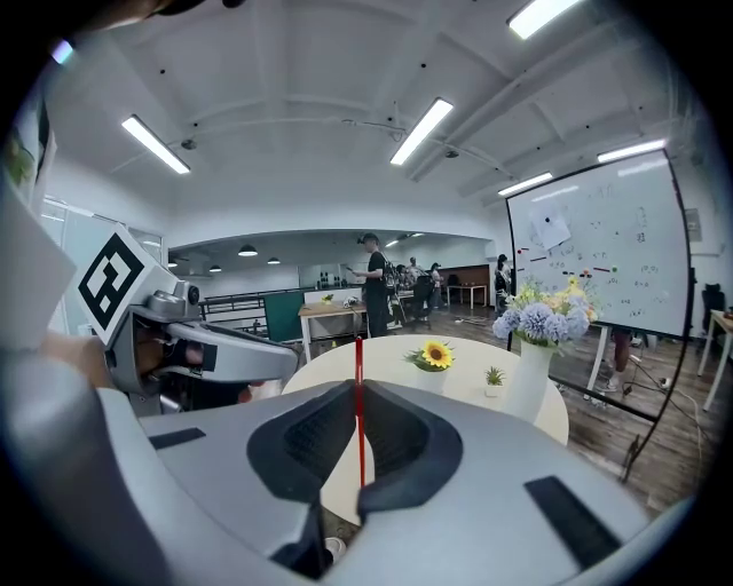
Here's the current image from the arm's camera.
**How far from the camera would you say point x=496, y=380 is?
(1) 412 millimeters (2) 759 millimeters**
(1) 412 millimeters

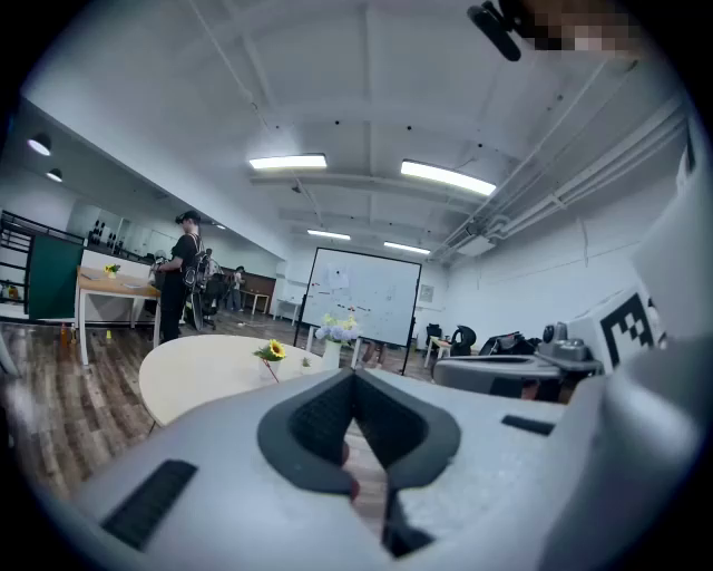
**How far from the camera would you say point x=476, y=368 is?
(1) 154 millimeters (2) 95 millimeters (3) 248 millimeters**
(2) 95 millimeters

